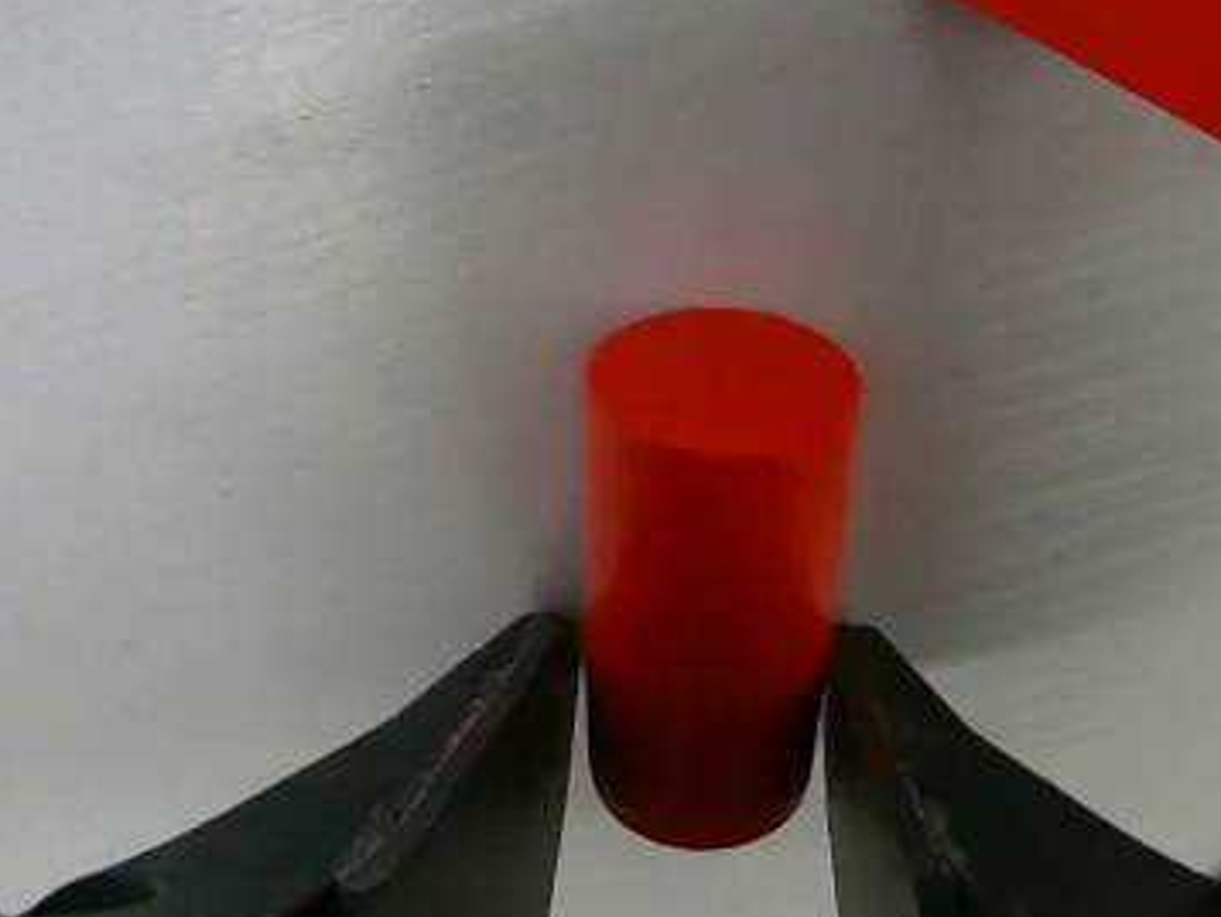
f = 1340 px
Q: How wide must the gripper open to fit around the red cylinder at (716, 408)?
A: About 2.3 centimetres.
Q: Please tell me the depth of the red cylinder at (716, 408) as seen from the camera.
A: Looks like 11.2 centimetres.
